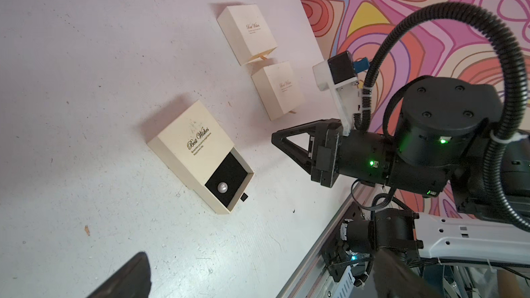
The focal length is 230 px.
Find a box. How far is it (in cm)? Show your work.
Position in the image: (194, 146)
Edges: (172, 121), (240, 198)
Size in pixels = sqrt((240 - 172)^2 + (198 - 121)^2) = 103 px
Real size: about 13.4 cm
Distance from the camera = focal length * real size / size in pixels = 230 * 13.4 / 103 = 29.9 cm
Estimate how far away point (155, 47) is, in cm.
31.7
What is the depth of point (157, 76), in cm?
30.8
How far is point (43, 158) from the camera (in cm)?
21.1
